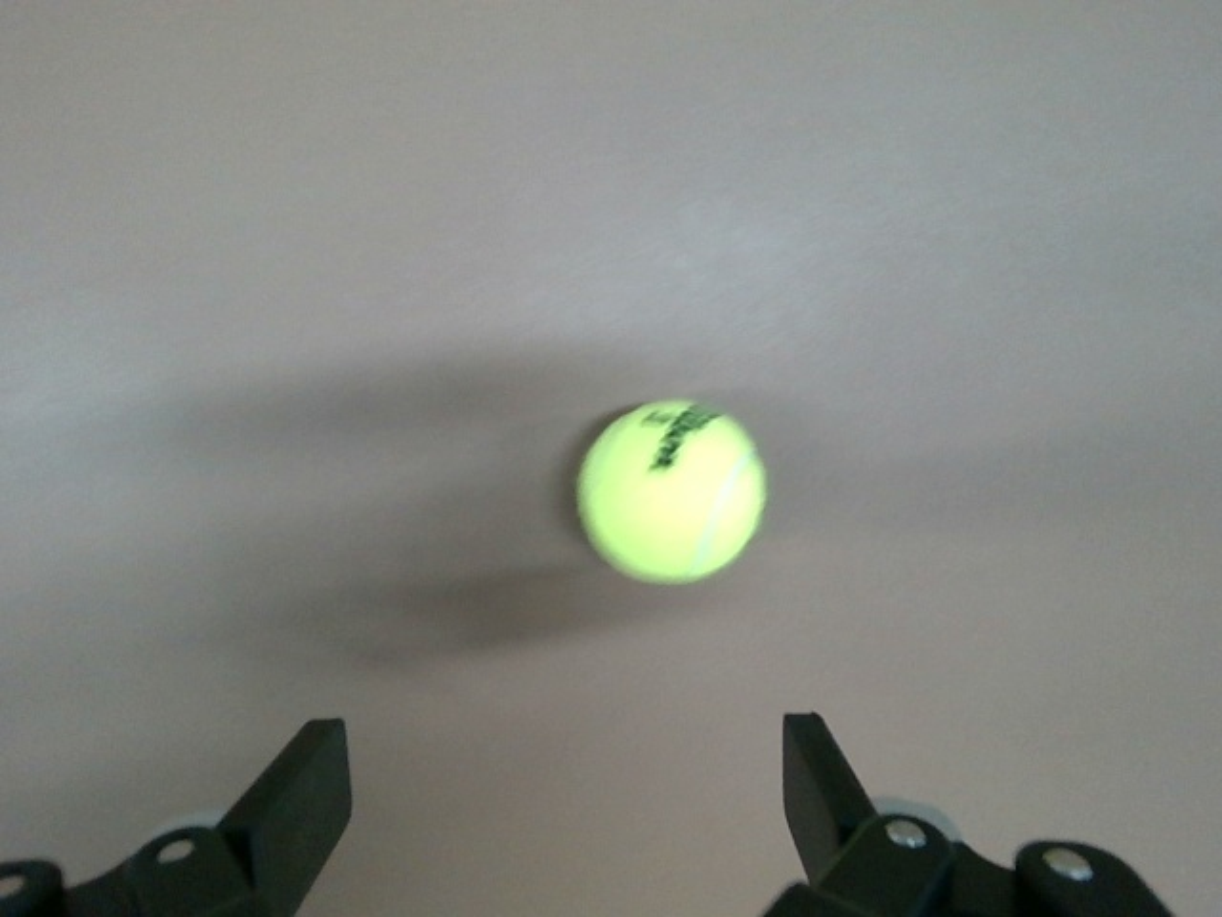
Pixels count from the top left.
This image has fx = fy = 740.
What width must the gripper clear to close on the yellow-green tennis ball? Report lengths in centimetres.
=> About 6.8 centimetres, judging by the image.
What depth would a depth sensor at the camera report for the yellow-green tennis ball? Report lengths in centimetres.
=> I'd say 26.0 centimetres.
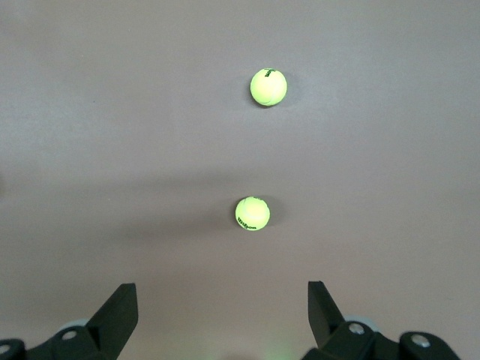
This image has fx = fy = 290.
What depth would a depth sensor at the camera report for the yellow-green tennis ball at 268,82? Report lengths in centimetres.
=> I'd say 52.4 centimetres.
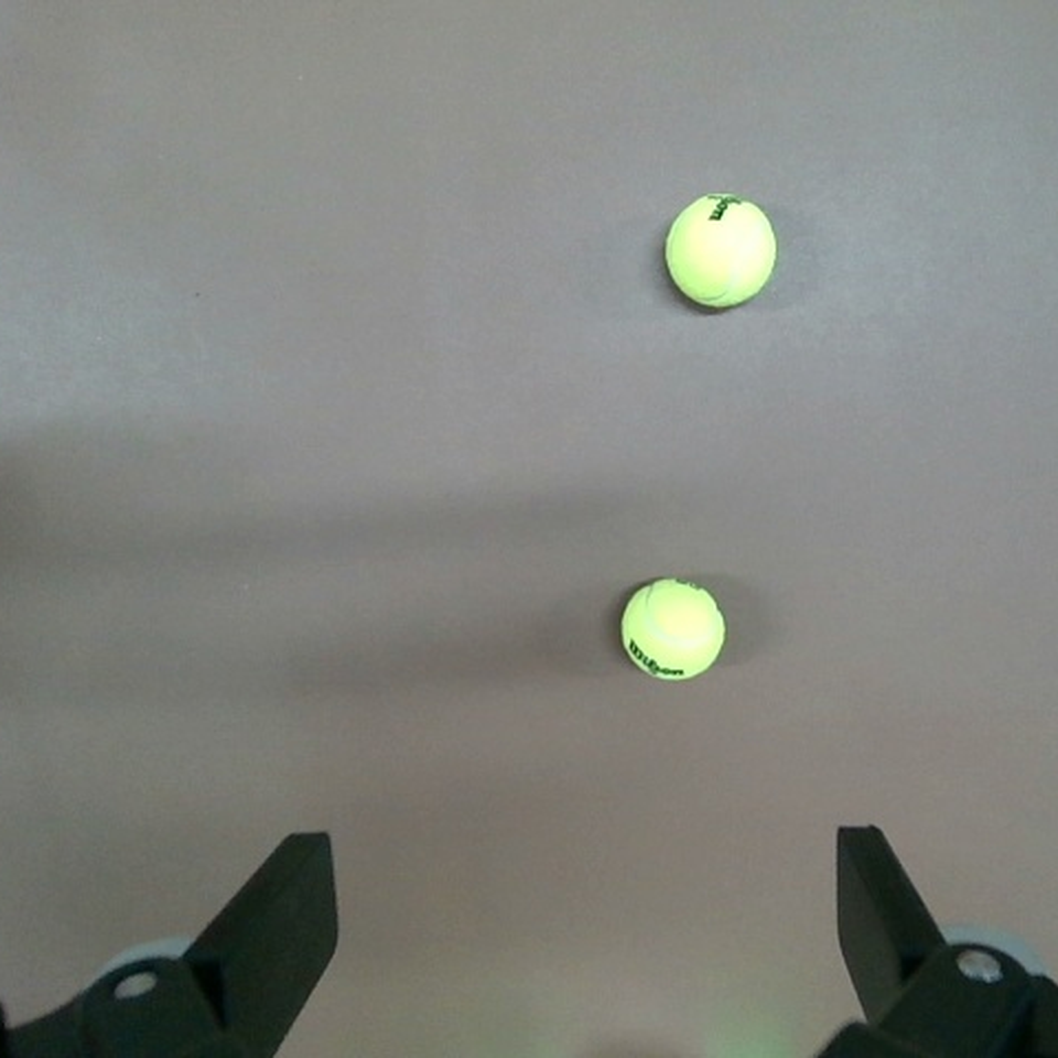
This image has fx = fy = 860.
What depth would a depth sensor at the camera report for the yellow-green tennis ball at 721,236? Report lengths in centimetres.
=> I'd say 51.3 centimetres.
